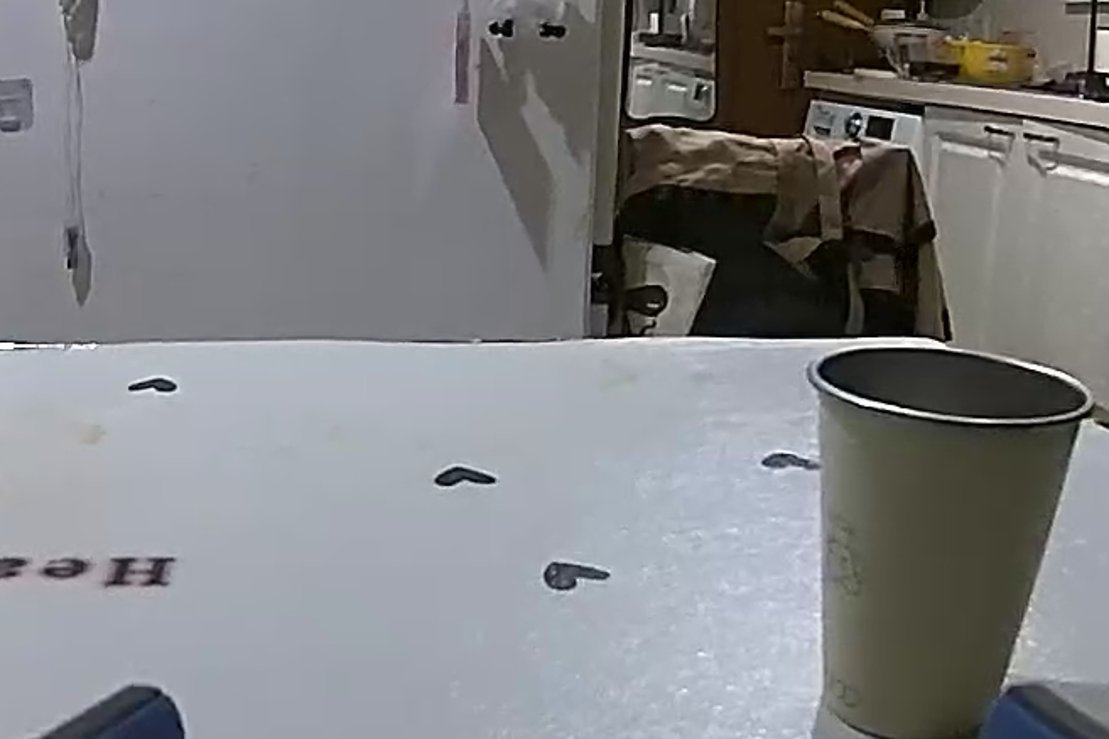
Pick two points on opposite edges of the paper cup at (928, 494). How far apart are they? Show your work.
Physical size ~ 12.3 cm
Edges: (878, 734), (959, 349)
Size in pixels = sqrt((959 - 878)**2 + (734 - 349)**2) = 393 px
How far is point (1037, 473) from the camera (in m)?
0.325
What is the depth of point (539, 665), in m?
0.395
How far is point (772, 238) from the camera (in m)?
1.543
